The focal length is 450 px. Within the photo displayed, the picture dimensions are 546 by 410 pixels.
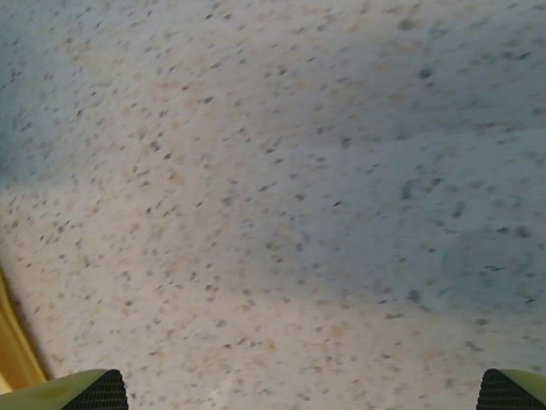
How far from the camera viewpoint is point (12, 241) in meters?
0.210

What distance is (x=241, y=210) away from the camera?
0.160m

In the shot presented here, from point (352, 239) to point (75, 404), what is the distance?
0.092 metres

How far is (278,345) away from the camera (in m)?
0.149

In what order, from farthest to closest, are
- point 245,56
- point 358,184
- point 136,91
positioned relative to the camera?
1. point 136,91
2. point 245,56
3. point 358,184

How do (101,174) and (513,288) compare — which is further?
(101,174)

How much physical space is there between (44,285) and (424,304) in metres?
0.159

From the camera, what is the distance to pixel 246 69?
0.165 meters

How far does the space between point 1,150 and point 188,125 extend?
0.106 meters

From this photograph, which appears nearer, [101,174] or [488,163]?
[488,163]

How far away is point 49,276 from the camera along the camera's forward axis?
0.648ft

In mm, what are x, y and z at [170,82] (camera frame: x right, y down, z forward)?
(-40, -47, 179)

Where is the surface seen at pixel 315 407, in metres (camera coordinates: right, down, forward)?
(0.014, 0.065, 0.141)

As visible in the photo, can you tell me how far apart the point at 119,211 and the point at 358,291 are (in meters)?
0.102

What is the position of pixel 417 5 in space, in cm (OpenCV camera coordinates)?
(4.5, -6.2, 14.1)

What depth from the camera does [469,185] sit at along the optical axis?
0.422 feet

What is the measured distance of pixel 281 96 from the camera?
158 mm

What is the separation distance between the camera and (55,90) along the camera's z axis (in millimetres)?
206

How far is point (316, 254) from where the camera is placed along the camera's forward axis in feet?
0.481

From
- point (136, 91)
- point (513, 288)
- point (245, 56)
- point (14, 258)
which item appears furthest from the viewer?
point (14, 258)

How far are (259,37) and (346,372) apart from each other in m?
0.118

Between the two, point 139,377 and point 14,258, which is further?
point 14,258

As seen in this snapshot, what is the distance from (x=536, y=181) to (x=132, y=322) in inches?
5.83
